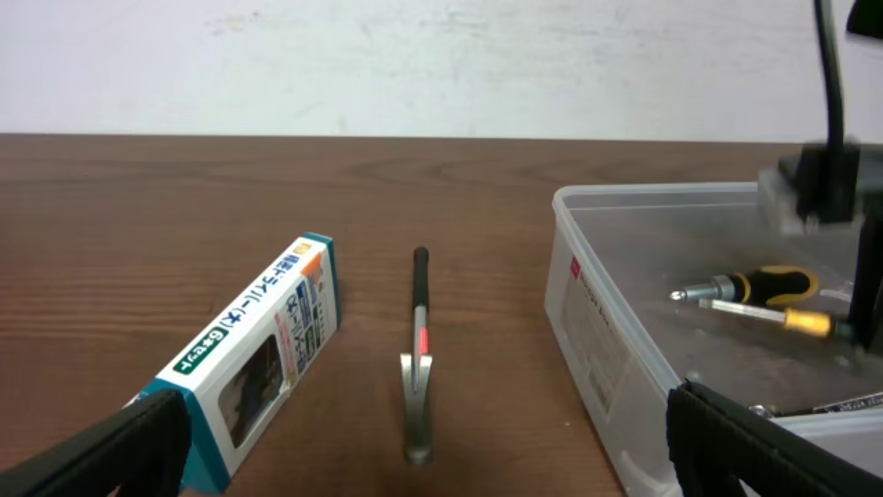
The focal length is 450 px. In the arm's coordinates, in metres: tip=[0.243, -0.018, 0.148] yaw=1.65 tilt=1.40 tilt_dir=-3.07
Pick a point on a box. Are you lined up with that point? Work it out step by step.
Box: at (237, 370)
Where the gripper would land if lowered vertically: below the image
Gap right in the image ~ -0.094 m
Gap up in the image ~ 0.083 m
Image right, in the arm's axes = (cos(yaw), sin(yaw)) = (cos(1.65), sin(1.65)) = (-0.079, 0.997)
Image up, in the arm's axes = (-sin(yaw), cos(yaw)) = (-0.997, -0.079)
Move = gap right * image right + gap up * image up = -0.094 * (-0.079, 0.997) + 0.083 * (-0.997, -0.079) = (-0.075, -0.100) m
Target = tip + move = (0.243, -0.018) + (-0.075, -0.100) = (0.168, -0.118) m
Distance to move = sqrt((-0.075)**2 + (-0.100)**2) = 0.125 m
Lined up (within 0.02 m)? 0.125 >= 0.02, so no
